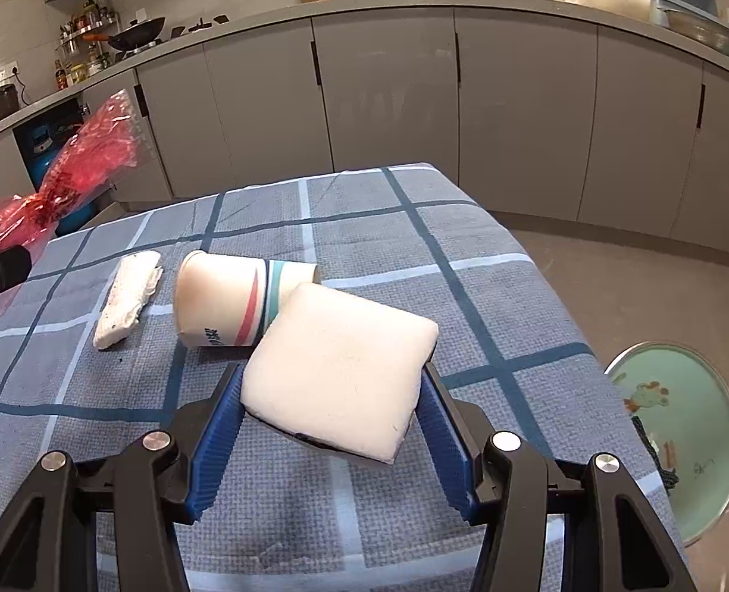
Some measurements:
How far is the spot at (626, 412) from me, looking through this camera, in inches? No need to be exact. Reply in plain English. The spot at (626, 412) is at a depth of 7 in.
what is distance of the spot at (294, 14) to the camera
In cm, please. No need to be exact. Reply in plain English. The estimated depth of the spot at (294, 14) from the camera is 85 cm.
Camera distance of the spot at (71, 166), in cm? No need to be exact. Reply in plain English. The spot at (71, 166) is at a depth of 12 cm.
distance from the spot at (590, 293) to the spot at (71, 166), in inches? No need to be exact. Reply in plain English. The estimated distance from the spot at (71, 166) to the spot at (590, 293) is 45 in.
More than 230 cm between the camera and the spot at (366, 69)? no
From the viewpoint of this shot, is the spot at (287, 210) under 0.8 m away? yes
